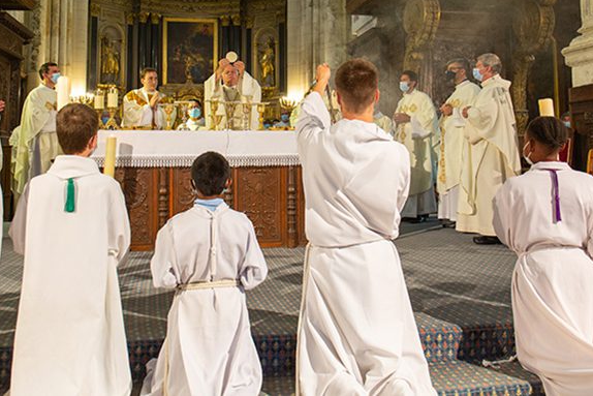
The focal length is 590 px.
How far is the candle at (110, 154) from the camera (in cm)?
302.0
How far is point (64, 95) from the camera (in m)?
4.352
